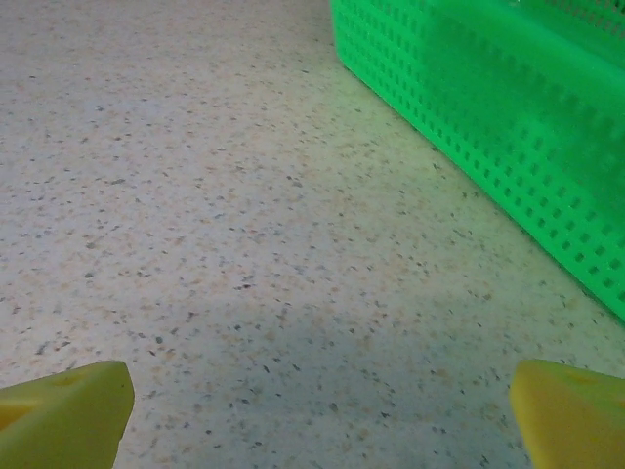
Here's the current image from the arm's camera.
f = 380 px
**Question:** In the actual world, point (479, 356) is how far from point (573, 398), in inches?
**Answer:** They're about 3.6 inches apart.

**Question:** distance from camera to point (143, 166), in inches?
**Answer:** Roughly 8.7 inches from the viewpoint.

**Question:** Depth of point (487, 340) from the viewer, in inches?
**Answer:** 6.4 inches from the camera.

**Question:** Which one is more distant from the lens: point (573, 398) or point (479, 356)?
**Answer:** Point (479, 356) is more distant.

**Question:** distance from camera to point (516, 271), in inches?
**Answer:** It's roughly 7.3 inches from the lens.

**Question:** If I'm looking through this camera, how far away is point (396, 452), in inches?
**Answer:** Around 5.4 inches.

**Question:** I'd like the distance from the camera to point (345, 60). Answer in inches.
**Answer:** Approximately 10.8 inches.

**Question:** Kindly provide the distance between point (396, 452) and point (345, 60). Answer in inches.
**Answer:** Straight line: 9.7 inches.

